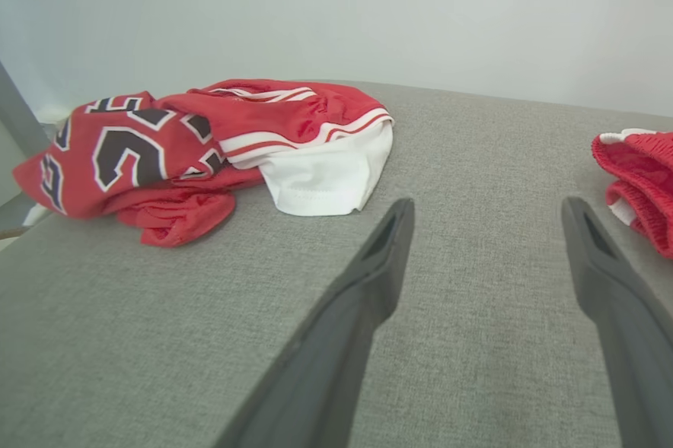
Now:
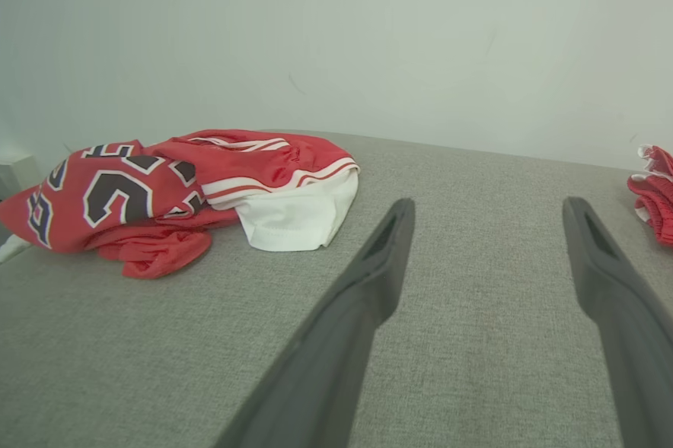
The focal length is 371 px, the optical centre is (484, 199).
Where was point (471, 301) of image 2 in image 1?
[528, 278]
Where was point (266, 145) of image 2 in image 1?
[291, 95]
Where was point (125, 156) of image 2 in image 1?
[133, 110]
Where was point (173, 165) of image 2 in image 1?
[185, 119]
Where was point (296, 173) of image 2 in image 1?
[324, 126]
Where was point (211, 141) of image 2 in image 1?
[233, 92]
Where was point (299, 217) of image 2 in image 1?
[329, 176]
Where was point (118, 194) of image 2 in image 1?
[128, 153]
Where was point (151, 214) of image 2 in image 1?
[166, 175]
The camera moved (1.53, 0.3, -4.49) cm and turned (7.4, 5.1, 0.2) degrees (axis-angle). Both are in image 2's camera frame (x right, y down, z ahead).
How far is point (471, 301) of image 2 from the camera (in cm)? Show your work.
Match in image 1: (528, 278)
Lens distortion: small
Without the rotation = (528, 278) rotated by (-7.4, -5.1, -0.2) degrees = (496, 329)
Shift in y = 329 - 301 = 28 px
Pixels from centre = 329 - 199 = 130 px
Depth = (focal length * move down - pixels from centre * move ahead) / shift = (371 * 0.3 - 130 * (-4.49)) / 28 = (111.3 - (-583.7)) / 28 = 695 / 28 = 24.8 cm
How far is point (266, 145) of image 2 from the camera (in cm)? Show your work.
Match in image 1: (291, 95)
Lens distortion: small
Without the rotation = (291, 95) rotated by (-7.4, -5.1, -0.2) degrees = (253, 142)
Shift in x = 253 - 266 = -13 px
Pixels from centre = 253 - 484 = -231 px
Depth = (focal length * move right - pixels from centre * move ahead) / shift = (371 * 1.53 - (-231) * (-4.49)) / (-13) = (567.63 - 1037.19) / (-13) = -469.56 / (-13) = 36.1 cm
